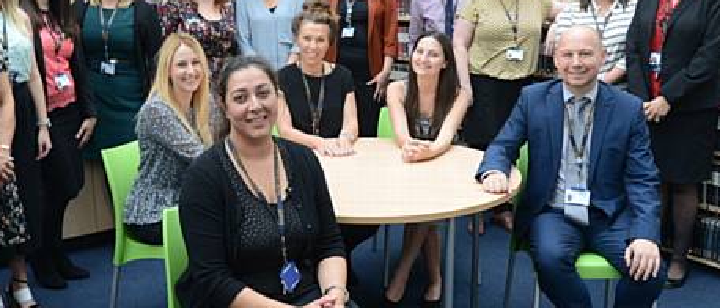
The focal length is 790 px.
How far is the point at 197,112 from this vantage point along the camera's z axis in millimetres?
3075

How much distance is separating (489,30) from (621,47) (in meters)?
0.67

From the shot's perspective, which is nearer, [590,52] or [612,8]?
[590,52]

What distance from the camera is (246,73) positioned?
2.17m

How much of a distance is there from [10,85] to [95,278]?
1374 millimetres

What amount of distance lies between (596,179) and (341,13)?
2.03 metres

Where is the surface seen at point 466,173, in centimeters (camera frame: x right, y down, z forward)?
(38, 7, 289)

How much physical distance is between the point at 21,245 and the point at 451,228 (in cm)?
186

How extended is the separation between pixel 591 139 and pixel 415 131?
789 mm

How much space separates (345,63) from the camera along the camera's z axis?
14.6ft

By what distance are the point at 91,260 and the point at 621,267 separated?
273 cm

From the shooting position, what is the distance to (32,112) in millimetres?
3242

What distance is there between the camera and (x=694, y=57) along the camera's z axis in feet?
11.6

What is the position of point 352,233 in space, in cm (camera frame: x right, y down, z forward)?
(-3, 35, 346)

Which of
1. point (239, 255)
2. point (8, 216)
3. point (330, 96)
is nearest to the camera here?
point (239, 255)

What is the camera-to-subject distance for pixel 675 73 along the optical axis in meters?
3.58

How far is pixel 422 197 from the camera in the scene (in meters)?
2.57

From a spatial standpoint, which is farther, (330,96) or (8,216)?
(330,96)

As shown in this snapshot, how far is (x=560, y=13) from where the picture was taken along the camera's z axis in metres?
4.05

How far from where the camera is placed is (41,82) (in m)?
3.36

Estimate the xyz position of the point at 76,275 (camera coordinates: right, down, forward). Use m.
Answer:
(-1.41, 0.60, 3.88)

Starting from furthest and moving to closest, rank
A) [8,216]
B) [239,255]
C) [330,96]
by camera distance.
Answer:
[330,96] > [8,216] > [239,255]

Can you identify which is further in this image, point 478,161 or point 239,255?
point 478,161
